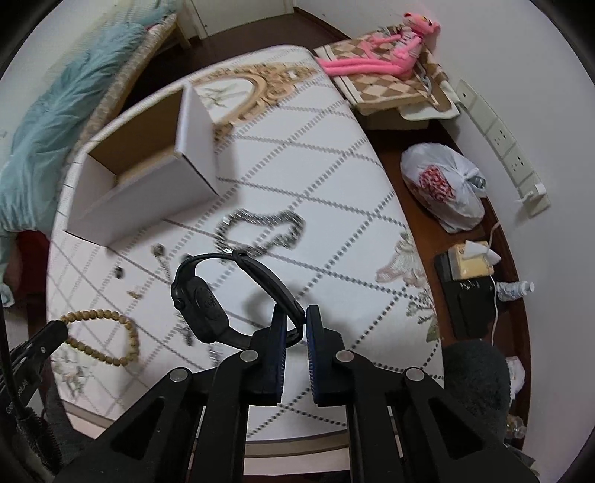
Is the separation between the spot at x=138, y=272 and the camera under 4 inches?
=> No.
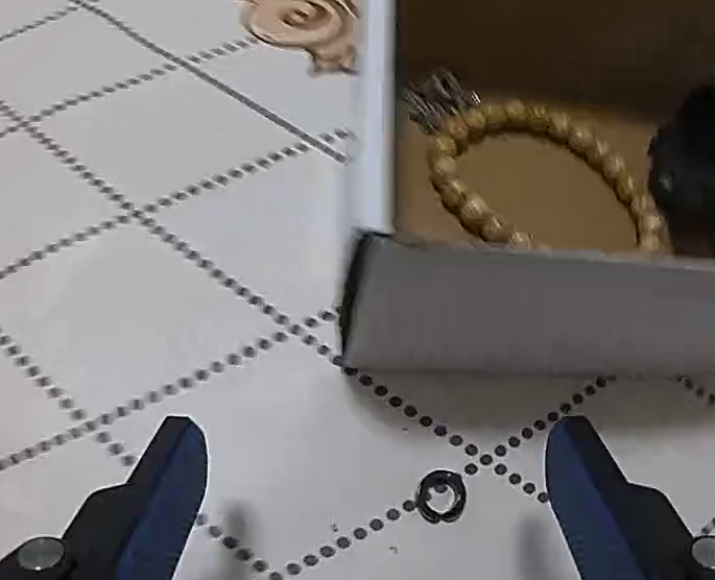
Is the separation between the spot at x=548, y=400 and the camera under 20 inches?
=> Yes.
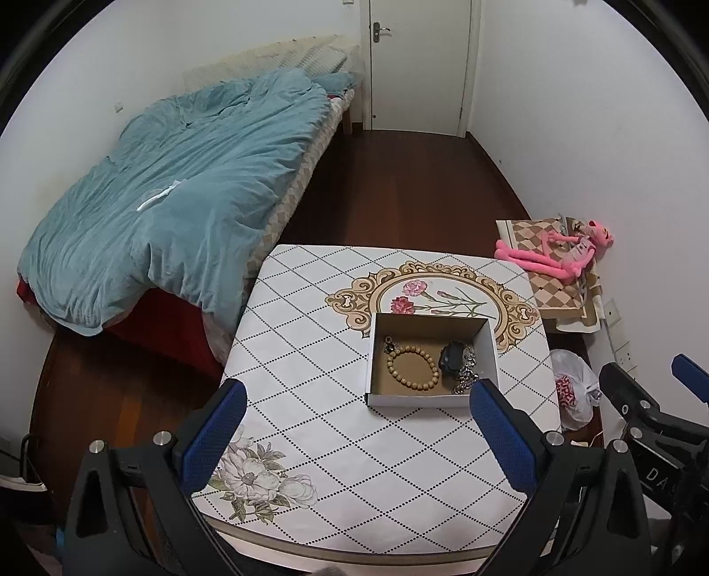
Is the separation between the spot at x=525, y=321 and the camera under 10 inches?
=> No.
